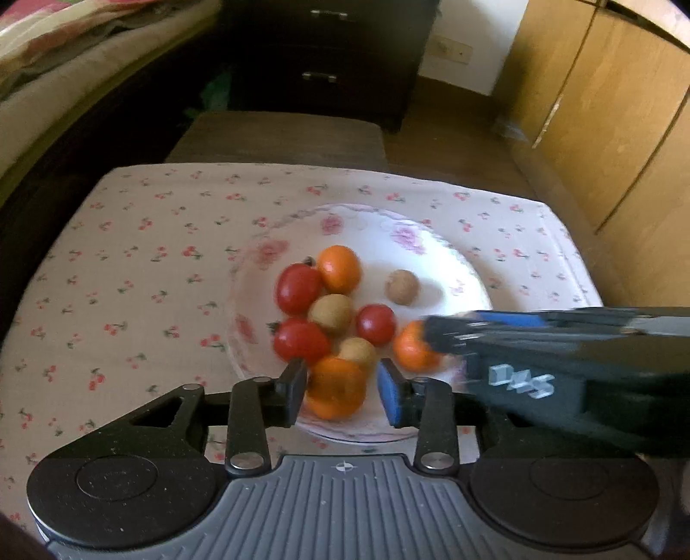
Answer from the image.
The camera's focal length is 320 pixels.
How far is the white floral plate at (449, 267) from me, looking through this camera? 0.246 m.
How far is the orange at (337, 388) from me, looking through this camera? 0.157 m.
How far is the spot at (199, 249) from me, looking through this camera? 0.250 m.
How far is the cloth-covered table at (130, 267) from me, looking through this camera? 0.226 m.
How far is the dark drawer chest at (328, 56) from me, looking through this camera? 0.714 m.
How far is the spot at (403, 214) from me, looking through this camera? 0.311 m.
camera to the spot at (531, 130) distance pls 0.888 m.
